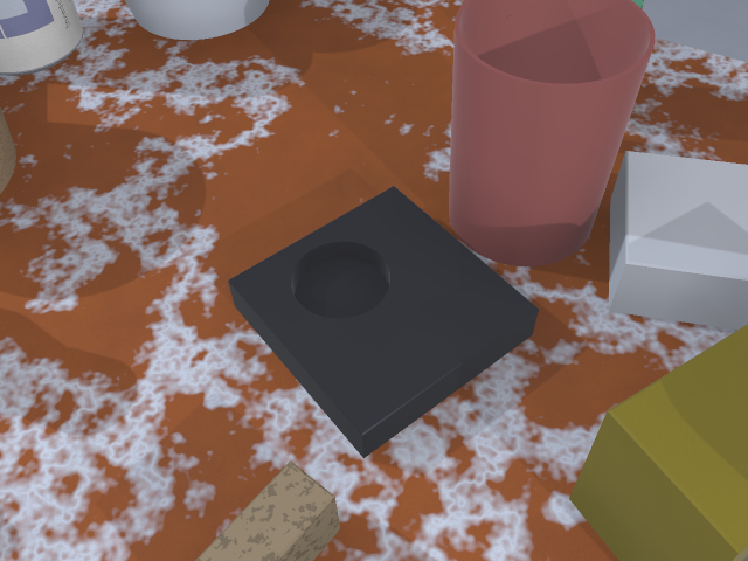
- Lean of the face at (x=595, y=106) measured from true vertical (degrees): 2
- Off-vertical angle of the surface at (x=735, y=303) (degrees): 0
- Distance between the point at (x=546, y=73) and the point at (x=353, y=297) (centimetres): 13.0
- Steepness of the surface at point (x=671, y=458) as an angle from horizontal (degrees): 0
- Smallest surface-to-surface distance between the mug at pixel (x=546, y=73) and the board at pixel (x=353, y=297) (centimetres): 1.2
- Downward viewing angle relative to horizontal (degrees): 51
